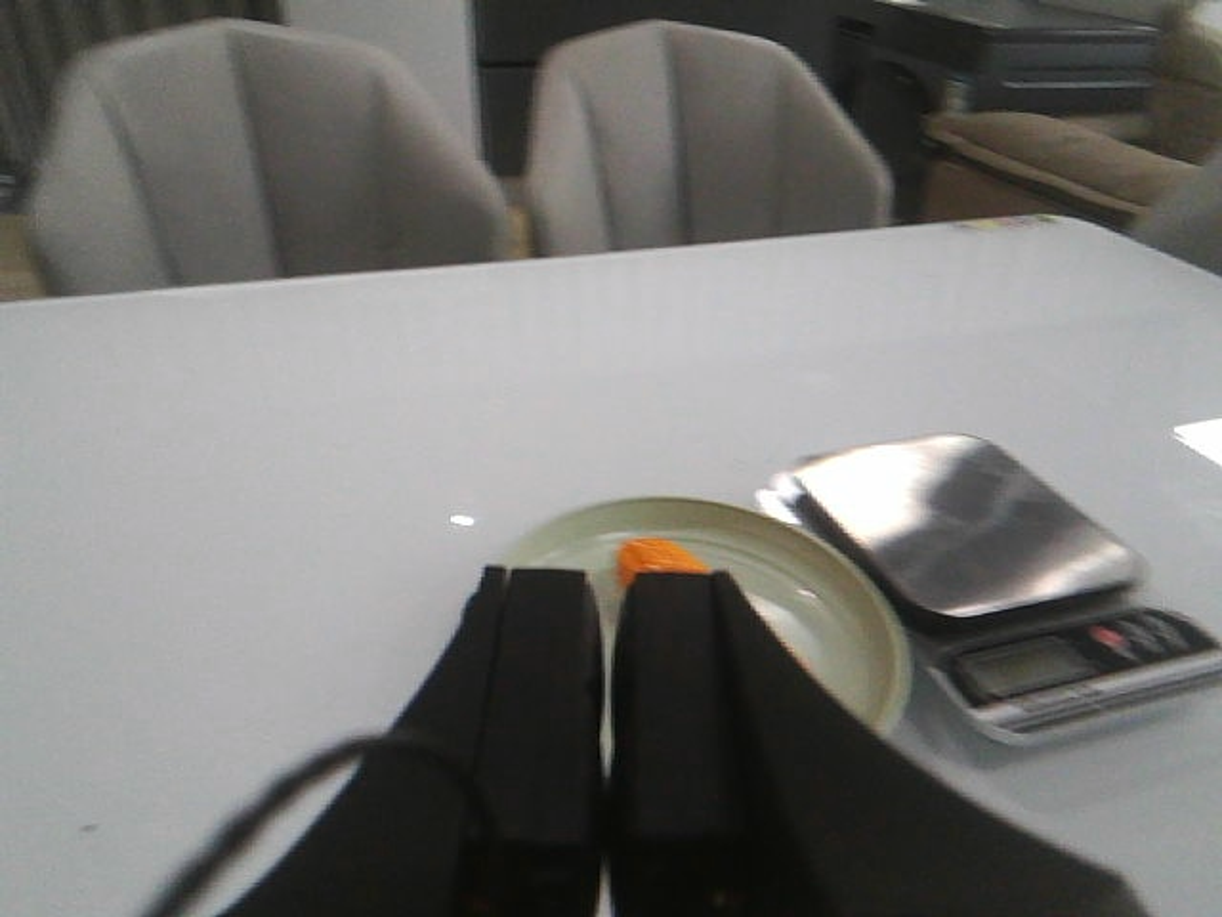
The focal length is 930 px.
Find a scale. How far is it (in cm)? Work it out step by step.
Location: (1007, 587)
Edges: (867, 445), (1128, 716)
Apparent size = √((1128 − 867)² + (716 − 445)²) = 376 px
Actual size ≈ 19.9 cm
Distance from the camera = focal length × actual size ÷ apparent size = 930 × 19.9 ÷ 376 = 49.2 cm
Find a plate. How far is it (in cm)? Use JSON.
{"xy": [821, 606], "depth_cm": 47.4}
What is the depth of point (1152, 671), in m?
0.430
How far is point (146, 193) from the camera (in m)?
1.015
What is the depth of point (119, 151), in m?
0.989
